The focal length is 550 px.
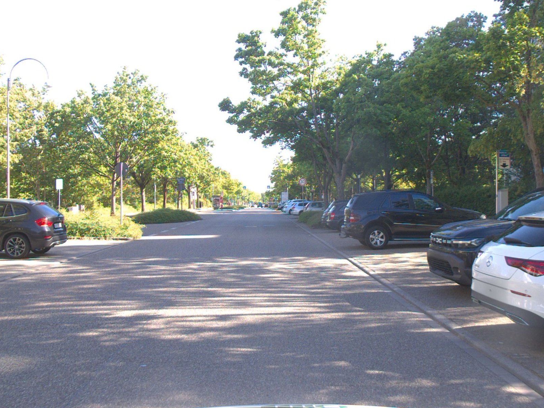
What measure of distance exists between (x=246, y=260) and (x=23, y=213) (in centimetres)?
614

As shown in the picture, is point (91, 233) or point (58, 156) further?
point (58, 156)

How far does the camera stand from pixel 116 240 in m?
21.0

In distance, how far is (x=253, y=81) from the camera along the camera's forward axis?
30822mm

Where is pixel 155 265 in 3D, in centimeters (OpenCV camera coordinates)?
(-275, 138, 1291)

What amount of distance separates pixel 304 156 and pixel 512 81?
2501cm

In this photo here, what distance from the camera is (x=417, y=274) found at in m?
11.2

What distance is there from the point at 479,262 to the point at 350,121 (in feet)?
76.9

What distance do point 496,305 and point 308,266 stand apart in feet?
24.2

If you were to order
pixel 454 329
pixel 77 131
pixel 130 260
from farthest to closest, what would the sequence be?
pixel 77 131, pixel 130 260, pixel 454 329

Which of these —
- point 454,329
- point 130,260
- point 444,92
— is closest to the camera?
point 454,329

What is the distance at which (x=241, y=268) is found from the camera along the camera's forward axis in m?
12.5

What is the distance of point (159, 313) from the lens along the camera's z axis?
7483 millimetres

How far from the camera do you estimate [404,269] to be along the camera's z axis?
1185 cm

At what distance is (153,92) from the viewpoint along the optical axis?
42.7 metres

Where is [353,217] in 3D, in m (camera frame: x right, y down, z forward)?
(2.50, 0.39, 16.84)

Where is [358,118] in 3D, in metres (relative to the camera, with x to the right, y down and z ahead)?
(5.22, -4.89, 32.95)

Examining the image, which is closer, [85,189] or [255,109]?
[255,109]

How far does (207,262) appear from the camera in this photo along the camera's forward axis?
13.5m

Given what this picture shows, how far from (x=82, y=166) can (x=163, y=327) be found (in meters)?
47.2

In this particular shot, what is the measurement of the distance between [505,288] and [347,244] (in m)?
13.1

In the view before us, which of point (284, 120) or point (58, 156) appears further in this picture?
point (58, 156)

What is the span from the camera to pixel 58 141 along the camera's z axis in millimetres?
45028
